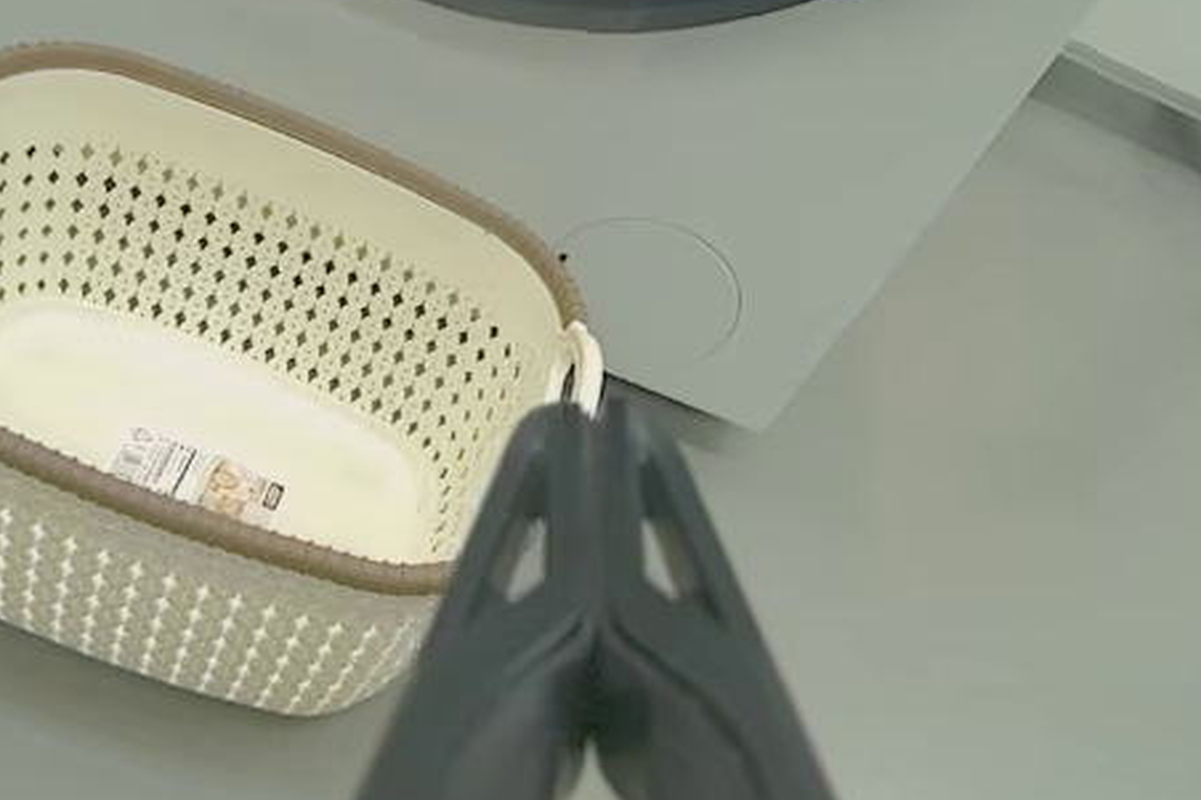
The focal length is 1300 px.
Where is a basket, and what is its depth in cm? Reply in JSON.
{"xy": [192, 341], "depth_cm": 66.1}
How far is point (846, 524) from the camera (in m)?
0.775
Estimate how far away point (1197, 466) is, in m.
0.979
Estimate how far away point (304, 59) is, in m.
0.639
